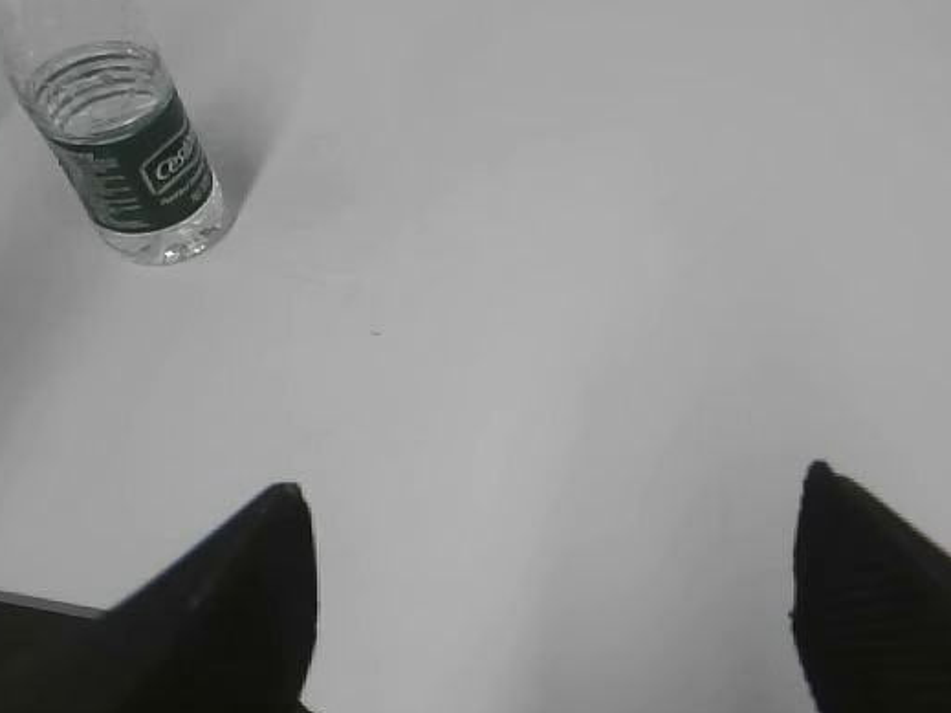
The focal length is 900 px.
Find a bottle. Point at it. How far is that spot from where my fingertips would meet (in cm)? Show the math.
Where the fingertips would meet: pixel (556, 536), depth ≈ 12.1 cm
Bottle: pixel (121, 118), depth ≈ 36.5 cm
Forward = object depth - fingertip depth = 36.5 - 12.1 = 24.4 cm
Right of the fingertips ≈ -17.7 cm
Down from the fingertips ≈ -11.8 cm
Total distance = √(forward² + right² + down²) = √(24.4² + (-17.7)² + (-11.8)²) = 32.4 cm
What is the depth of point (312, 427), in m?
0.378
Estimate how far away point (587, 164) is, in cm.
46.8
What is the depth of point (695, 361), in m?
0.395
